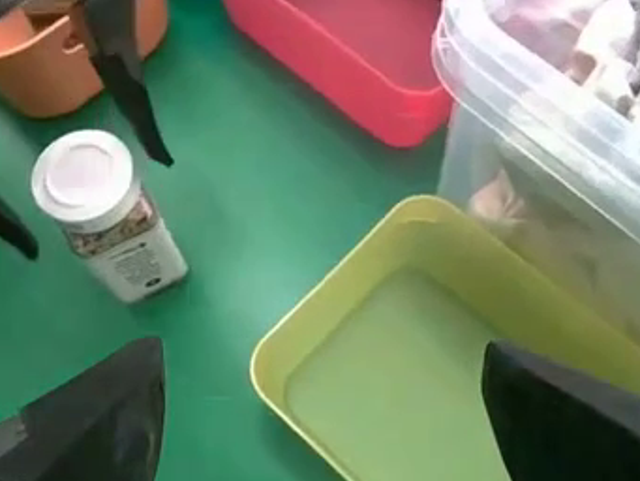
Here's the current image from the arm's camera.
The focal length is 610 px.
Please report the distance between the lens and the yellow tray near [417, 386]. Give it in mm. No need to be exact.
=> 326
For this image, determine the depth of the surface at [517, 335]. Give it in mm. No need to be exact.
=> 333
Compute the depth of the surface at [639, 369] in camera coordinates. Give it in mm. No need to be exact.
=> 291
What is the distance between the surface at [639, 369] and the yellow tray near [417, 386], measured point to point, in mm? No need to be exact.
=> 104
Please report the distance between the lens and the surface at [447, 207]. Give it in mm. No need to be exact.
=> 300
